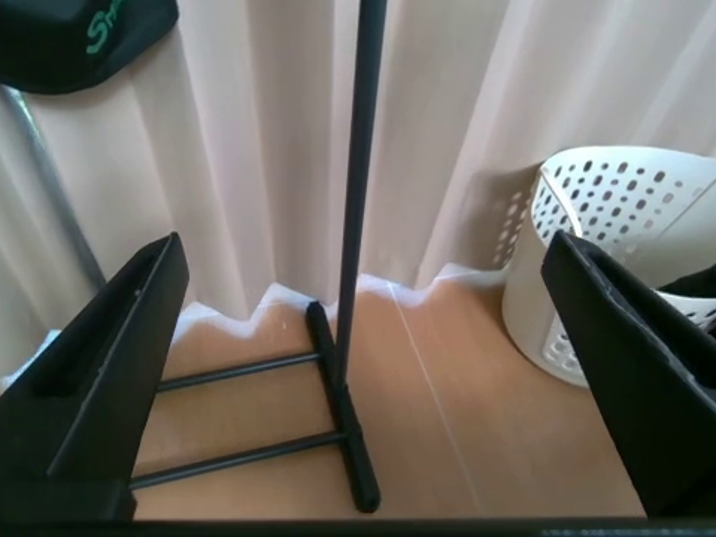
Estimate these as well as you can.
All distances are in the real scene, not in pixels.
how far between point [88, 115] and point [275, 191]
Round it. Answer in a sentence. I get 0.32m.
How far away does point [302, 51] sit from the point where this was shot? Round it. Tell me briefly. Roughly 0.63m.
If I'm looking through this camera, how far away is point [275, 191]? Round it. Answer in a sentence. I'd estimate 0.85m.
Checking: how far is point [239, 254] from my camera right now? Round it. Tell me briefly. Maybe 0.85m.
